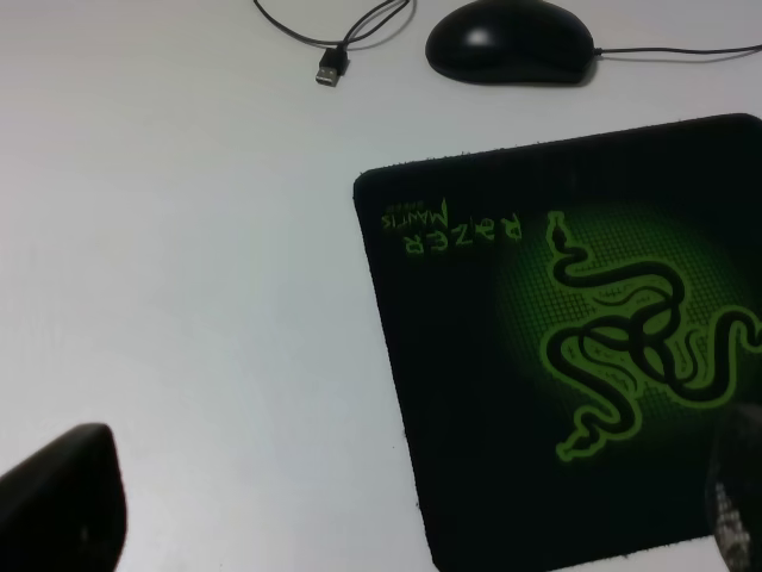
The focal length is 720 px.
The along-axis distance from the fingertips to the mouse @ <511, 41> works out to 39.2cm.
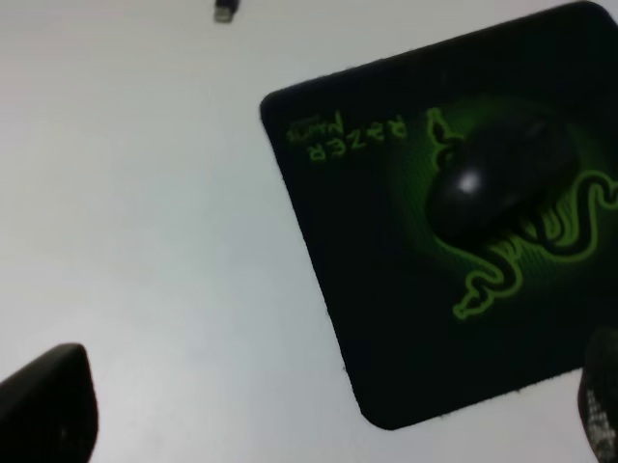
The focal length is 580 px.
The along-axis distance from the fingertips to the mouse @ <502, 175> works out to 23.2cm.
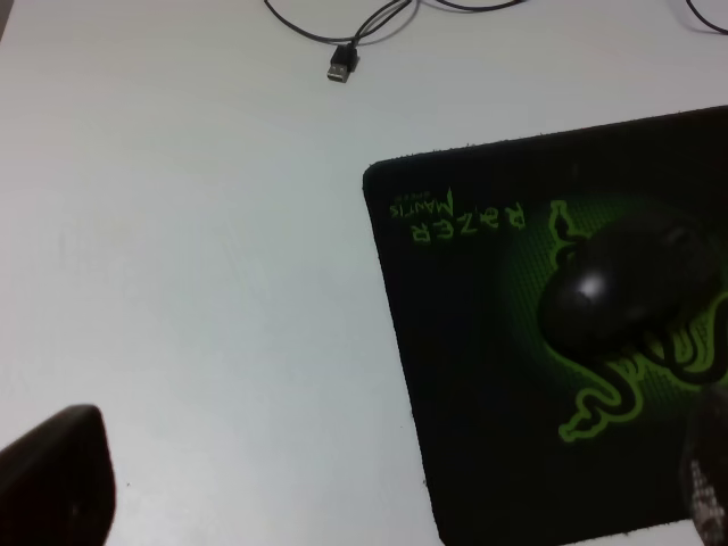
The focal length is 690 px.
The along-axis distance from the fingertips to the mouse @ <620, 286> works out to 22.4cm.
